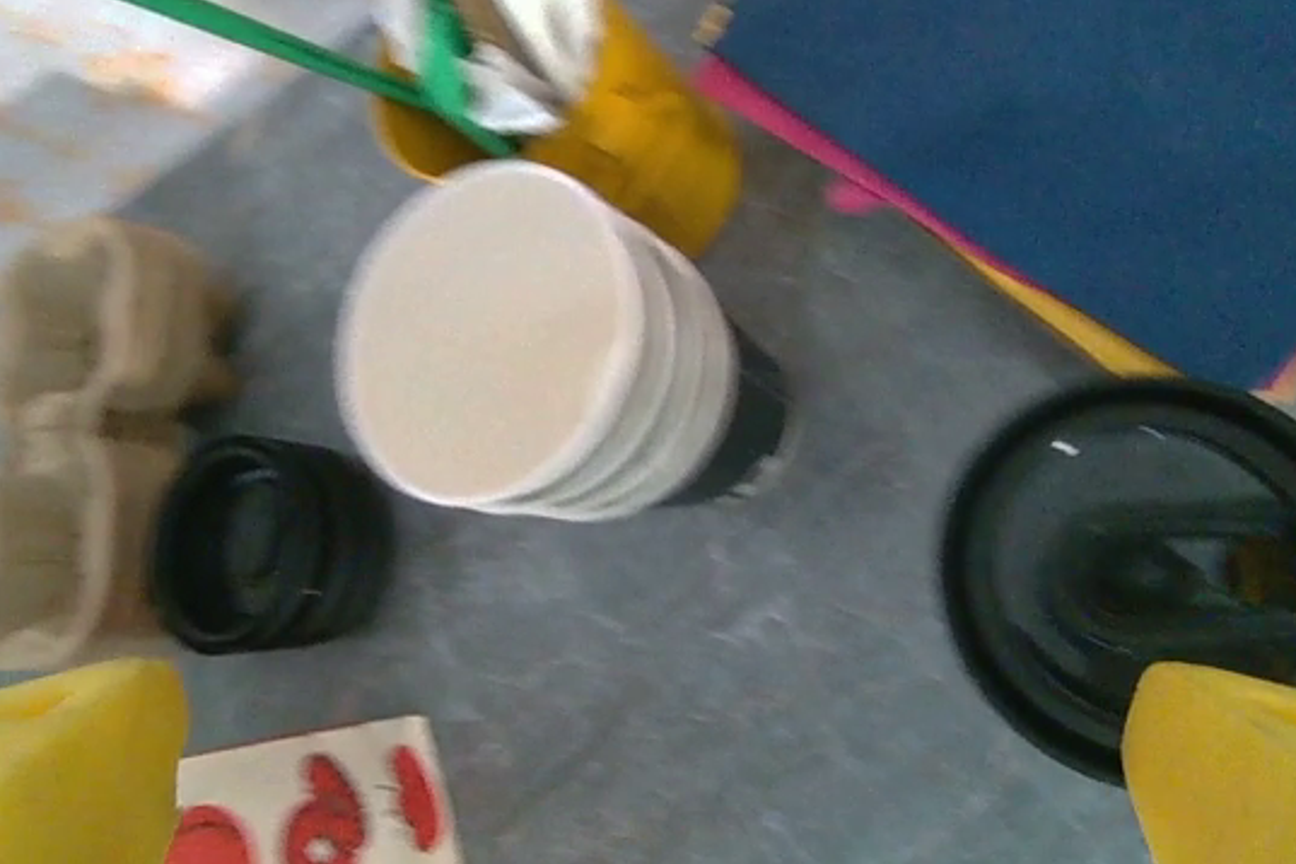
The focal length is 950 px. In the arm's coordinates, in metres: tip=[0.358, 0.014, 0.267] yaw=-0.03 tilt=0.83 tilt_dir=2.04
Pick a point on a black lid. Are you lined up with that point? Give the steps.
Black lid: at (1147, 520)
Where the gripper would land if it went straight down: (943, 644)
Error right in the image ~ 0.045 m
Error up in the image ~ 0.026 m
Image right, in the arm's axes = (cos(yaw), sin(yaw)) = (cos(-0.03), sin(-0.03)) = (1.000, -0.030)
Image up, in the arm's axes = (-sin(yaw), cos(yaw)) = (0.030, 1.000)
Move = error right * image right + error up * image up = 0.045 * (1.000, -0.030) + 0.026 * (0.030, 1.000) = (0.046, 0.025) m
Goal = tip + move = (0.358, 0.014) + (0.046, 0.025) = (0.404, 0.039) m
Distance to move = sqrt(0.046**2 + 0.025**2) = 0.052 m
Lined up (within 0.02 m)? 0.052 >= 0.02, so no
